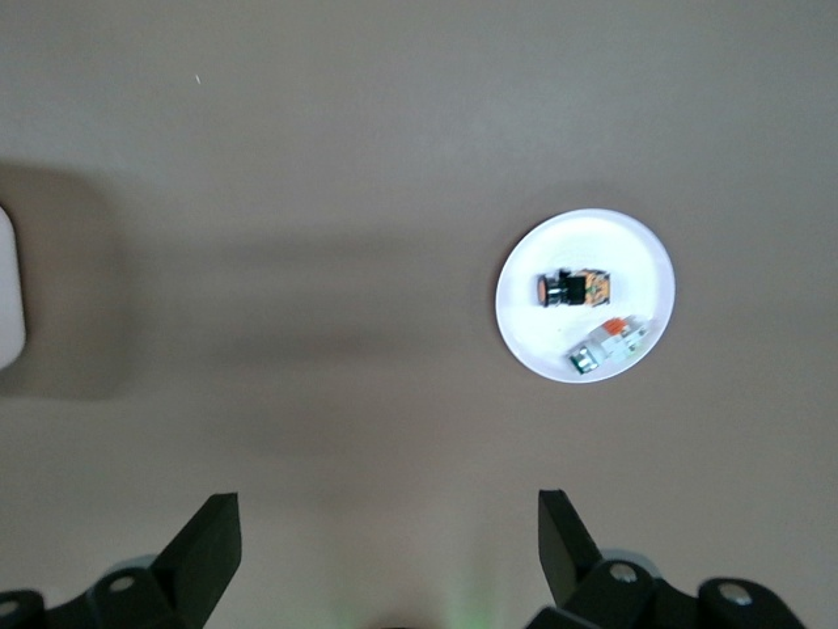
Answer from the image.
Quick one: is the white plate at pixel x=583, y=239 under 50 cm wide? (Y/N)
Y

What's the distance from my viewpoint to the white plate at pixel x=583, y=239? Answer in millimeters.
520 mm.

